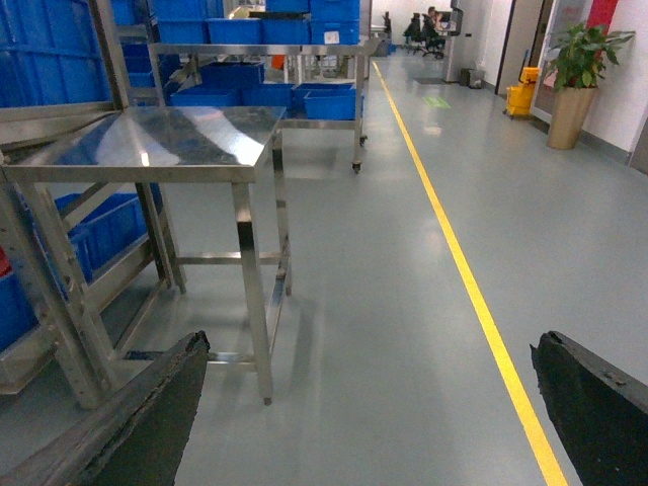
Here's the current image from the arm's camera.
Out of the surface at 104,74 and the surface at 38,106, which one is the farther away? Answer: The surface at 104,74 is further.
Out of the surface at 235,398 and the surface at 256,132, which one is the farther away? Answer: The surface at 235,398 is further.
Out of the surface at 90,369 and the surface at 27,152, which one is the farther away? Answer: The surface at 90,369 is further.
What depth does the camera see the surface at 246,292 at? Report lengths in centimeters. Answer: Roughly 103.4 cm.
